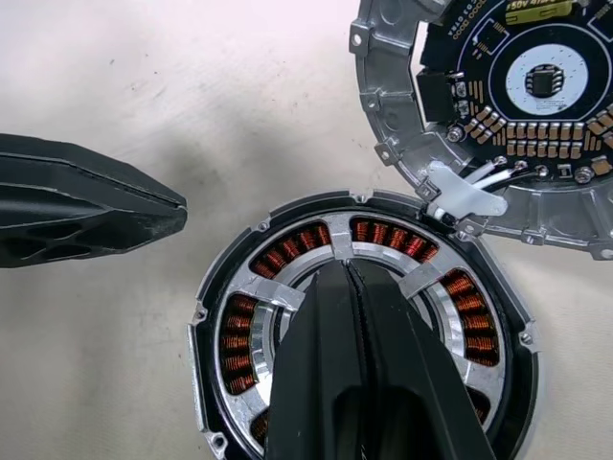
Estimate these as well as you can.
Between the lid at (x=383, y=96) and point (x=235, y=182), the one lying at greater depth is point (x=235, y=182).
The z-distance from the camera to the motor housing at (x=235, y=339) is 10.8cm.
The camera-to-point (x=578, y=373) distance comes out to 11.6cm.
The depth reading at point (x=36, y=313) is 14.1cm.
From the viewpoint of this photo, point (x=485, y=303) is 10.6cm away.
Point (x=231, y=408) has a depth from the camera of 9.9cm.
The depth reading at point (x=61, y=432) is 11.9cm.
